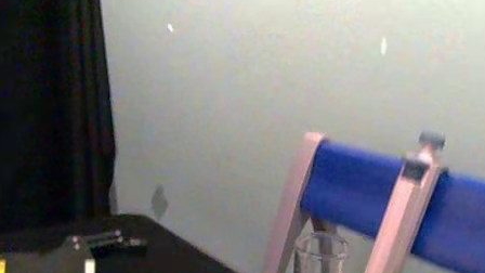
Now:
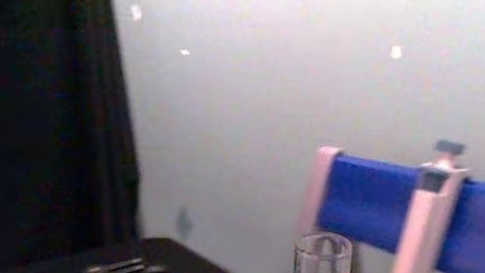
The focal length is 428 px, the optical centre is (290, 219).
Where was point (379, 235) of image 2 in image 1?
[360, 221]
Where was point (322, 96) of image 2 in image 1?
[308, 83]
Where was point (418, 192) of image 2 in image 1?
[398, 181]
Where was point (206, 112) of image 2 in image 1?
[190, 90]
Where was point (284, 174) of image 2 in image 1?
[266, 157]
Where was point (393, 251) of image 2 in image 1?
[373, 237]
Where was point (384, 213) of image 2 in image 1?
[366, 201]
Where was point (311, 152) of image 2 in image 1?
[295, 136]
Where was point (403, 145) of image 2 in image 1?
[385, 136]
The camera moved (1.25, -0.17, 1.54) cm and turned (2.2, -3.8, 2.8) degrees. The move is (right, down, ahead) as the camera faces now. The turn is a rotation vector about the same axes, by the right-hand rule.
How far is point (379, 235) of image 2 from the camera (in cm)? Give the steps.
Match in image 1: (360, 221)
Lens distortion: small
Without the rotation = (360, 221) rotated by (-2.2, 3.8, -2.8) degrees = (390, 233)
Shift in x = 390 − 379 = 11 px
Pixels from centre = 390 − 290 = 100 px
Depth = (focal length × move right − pixels from centre × move ahead) / shift = (428 × 1.25 − 100 × 1.54) / 11 = (535 − 154) / 11 = 381 / 11 = 34.6 cm
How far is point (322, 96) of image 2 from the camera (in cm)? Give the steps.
Match in image 1: (308, 83)
Lens distortion: small
Without the rotation = (308, 83) rotated by (-2.2, 3.8, -2.8) degrees = (330, 99)
Shift in x = 330 − 322 = 8 px, too small to triangulate
Depth ≈ 52.5 cm
